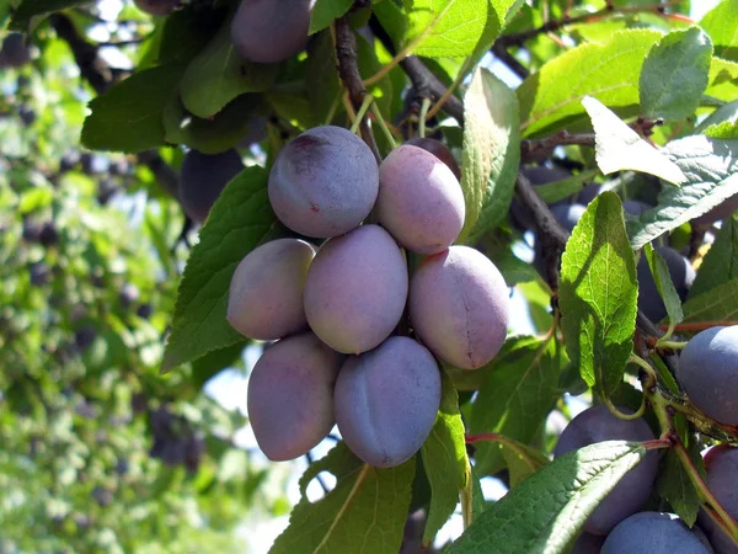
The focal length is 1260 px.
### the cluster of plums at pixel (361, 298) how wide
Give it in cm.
9.2 centimeters

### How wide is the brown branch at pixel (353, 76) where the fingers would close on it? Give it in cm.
0.7 centimeters

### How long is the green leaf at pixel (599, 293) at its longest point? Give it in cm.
6.2 centimeters

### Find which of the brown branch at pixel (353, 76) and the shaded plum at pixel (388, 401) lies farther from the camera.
the brown branch

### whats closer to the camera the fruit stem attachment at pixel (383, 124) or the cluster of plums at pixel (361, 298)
the cluster of plums

